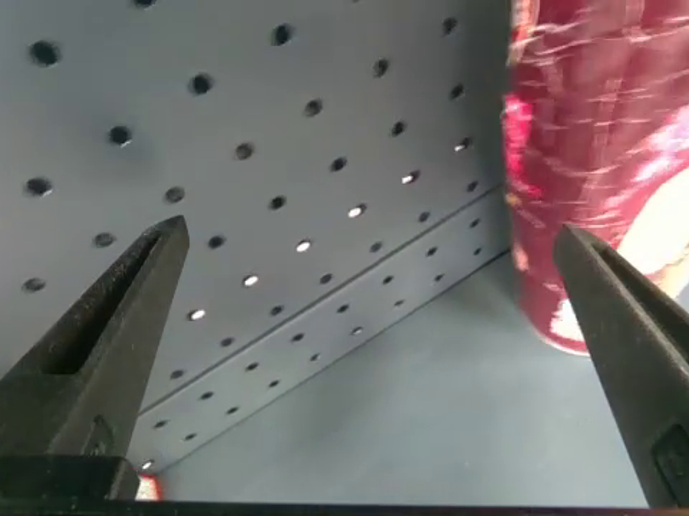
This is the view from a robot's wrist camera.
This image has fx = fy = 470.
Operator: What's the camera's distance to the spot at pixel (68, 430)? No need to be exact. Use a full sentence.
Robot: The spot at pixel (68, 430) is at a depth of 7 centimeters.
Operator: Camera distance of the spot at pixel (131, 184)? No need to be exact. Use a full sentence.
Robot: The distance from the camera to the spot at pixel (131, 184) is 13 centimeters.
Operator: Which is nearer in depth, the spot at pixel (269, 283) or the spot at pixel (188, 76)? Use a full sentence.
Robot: Of the spot at pixel (269, 283) and the spot at pixel (188, 76), nearest the camera position is the spot at pixel (188, 76).
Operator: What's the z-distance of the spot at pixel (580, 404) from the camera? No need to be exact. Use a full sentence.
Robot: The depth of the spot at pixel (580, 404) is 21 centimeters.
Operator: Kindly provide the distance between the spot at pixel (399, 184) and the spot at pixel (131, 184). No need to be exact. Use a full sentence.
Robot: A string stretched from the spot at pixel (399, 184) to the spot at pixel (131, 184) would measure 10 centimeters.
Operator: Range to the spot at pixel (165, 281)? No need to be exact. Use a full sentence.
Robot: The distance from the camera to the spot at pixel (165, 281) is 11 centimeters.
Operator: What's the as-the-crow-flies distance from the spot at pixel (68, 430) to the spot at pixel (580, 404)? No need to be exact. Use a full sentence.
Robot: The real-world distance between the spot at pixel (68, 430) and the spot at pixel (580, 404) is approximately 21 centimeters.
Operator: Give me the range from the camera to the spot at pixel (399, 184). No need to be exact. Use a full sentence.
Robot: In camera coordinates, the spot at pixel (399, 184) has a depth of 18 centimeters.
